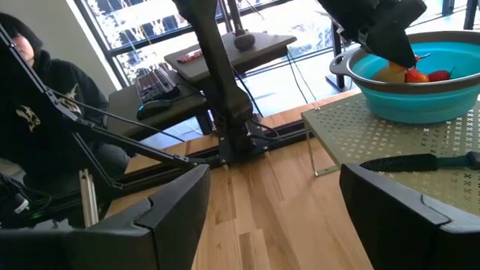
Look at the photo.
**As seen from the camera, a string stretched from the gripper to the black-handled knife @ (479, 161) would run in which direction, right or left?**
right

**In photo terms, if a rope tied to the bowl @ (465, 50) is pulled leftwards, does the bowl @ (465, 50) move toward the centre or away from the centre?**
toward the centre

